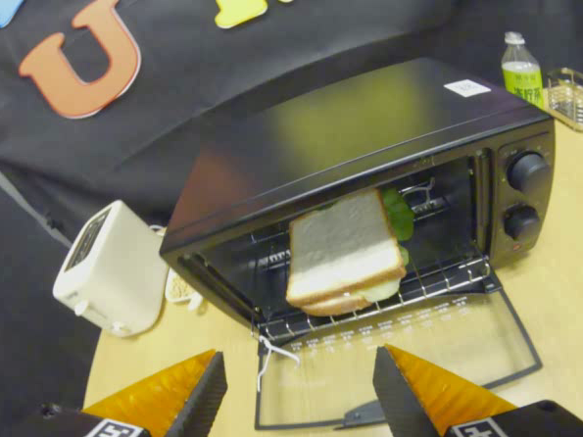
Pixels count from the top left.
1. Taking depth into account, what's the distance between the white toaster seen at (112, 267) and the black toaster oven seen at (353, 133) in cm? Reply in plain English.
The actual distance between the white toaster seen at (112, 267) and the black toaster oven seen at (353, 133) is close to 38.2 cm.
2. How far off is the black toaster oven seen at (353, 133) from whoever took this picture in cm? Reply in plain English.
The range from the camera to the black toaster oven seen at (353, 133) is 24.8 cm.
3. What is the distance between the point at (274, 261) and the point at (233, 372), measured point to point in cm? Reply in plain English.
The segment joining the point at (274, 261) and the point at (233, 372) has a length of 16.8 cm.
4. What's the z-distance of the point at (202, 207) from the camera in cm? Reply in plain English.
The distance between the lens and the point at (202, 207) is 25.8 cm.
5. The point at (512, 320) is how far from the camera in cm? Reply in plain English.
The camera depth at the point at (512, 320) is 23.6 cm.
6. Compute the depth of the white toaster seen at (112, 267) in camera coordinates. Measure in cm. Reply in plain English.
Measured from the camera, the white toaster seen at (112, 267) is 40.2 cm away.
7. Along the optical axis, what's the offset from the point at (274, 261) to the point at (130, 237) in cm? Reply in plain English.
From the camera, the point at (130, 237) is more distant than the point at (274, 261) by 8.0 cm.
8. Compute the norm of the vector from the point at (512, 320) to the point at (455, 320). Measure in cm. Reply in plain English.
The point at (512, 320) and the point at (455, 320) are 6.2 cm apart.
